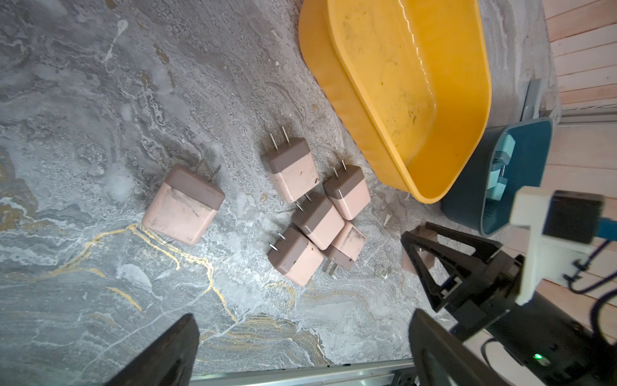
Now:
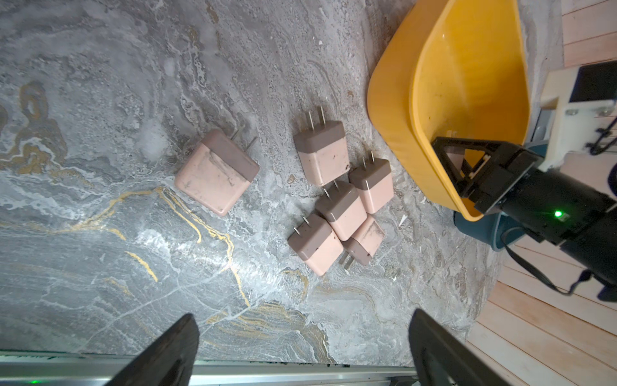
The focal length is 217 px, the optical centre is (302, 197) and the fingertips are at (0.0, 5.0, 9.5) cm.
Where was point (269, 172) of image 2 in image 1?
[240, 194]
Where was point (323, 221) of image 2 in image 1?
[299, 234]
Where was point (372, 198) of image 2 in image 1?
[348, 206]
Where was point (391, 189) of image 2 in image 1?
[368, 193]
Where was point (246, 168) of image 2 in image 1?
[210, 198]
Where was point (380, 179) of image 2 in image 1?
[353, 186]
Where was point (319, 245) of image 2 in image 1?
[296, 259]
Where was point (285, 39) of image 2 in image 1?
[239, 67]
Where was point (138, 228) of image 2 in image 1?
[116, 265]
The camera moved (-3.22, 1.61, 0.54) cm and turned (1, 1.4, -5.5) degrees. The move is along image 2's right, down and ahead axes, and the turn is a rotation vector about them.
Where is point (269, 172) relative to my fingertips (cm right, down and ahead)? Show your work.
Same point in image 1: (240, 194)
Lens distortion: small
Corrected for the turn = (240, 194) rotated by (-1, -1.4, 5.5) degrees = (235, 192)
Disparity in x = 235 − 269 = -34 px
Pixels from centre = 235 − 302 = -67 px
Depth = (focal length × move right − pixels from centre × move ahead) / disparity = (217 × (-3.22) − (-67) × 0.54) / (-34) = (-698.74 − (-36.18)) / (-34) = -662.56 / (-34) = 19.5 cm
Right of the camera ≈ -3.0 cm
Down from the camera ≈ -2.1 cm
Offset = (right, down, depth) − fingertips = (-3.0, -2.1, 19.5) − (0.0, 5.0, 9.5) = (-3.0, -7.1, 10.0) cm
Between the fingers? no
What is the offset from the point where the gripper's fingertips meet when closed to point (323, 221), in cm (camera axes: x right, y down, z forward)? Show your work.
Same point in image 1: (299, 234)
Lens distortion: small
Corrected for the turn = (299, 234) rotated by (-1, -1.4, 5.5) degrees = (290, 237)
Disparity in x = 290 − 323 = -33 px
Pixels from centre = 290 − 302 = -12 px
Depth = (focal length × move right − pixels from centre × move ahead) / disparity = (217 × (-3.22) − (-12) × 0.54) / (-33) = (-698.74 − (-6.48)) / (-33) = -692.26 / (-33) = 21.0 cm
Right of the camera = (x − centre x) × depth / focal length = (323 − 302) × 21.0 / 217 = 2.0 cm
Down from the camera = (y − centre y) × depth / focal length = (221 − 197) × 21.0 / 217 = 2.3 cm
Offset = (right, down, depth) − fingertips = (2.0, 2.3, 21.0) − (0.0, 5.0, 9.5) = (2.0, -2.7, 11.5) cm
Between the fingers? no
